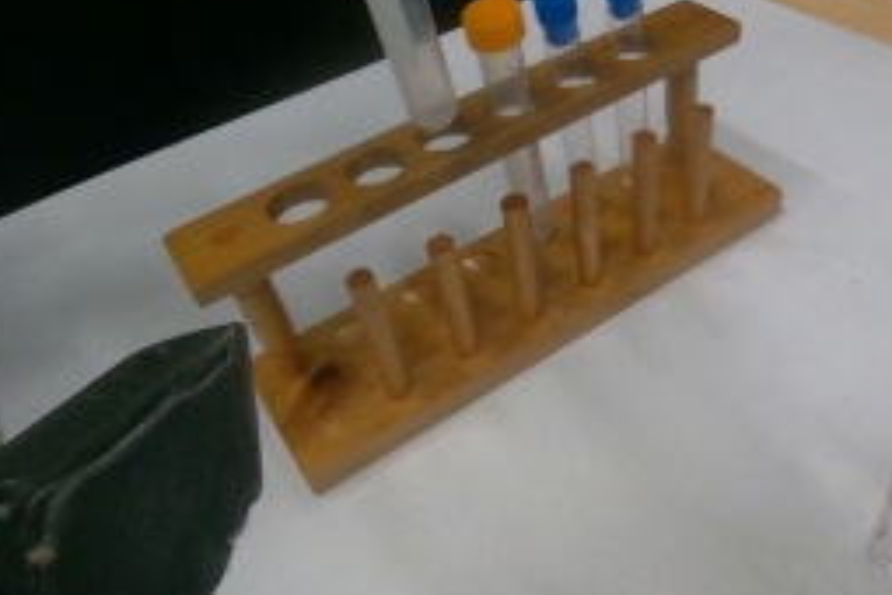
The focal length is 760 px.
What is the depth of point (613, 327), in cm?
32.2
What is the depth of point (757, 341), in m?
0.308
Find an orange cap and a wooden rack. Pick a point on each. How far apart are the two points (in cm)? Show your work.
Orange cap: pixel (494, 15), depth ≈ 25.5 cm
Wooden rack: pixel (365, 376), depth ≈ 29.7 cm
Difference across the image ≈ 13.6 cm
Depth difference = 29.7 − 25.5 = 4.2 cm
Distance = √(difference across the image² + depth difference²) = √(13.6² + 4.2²) = 14.2 cm
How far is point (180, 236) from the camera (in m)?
0.256
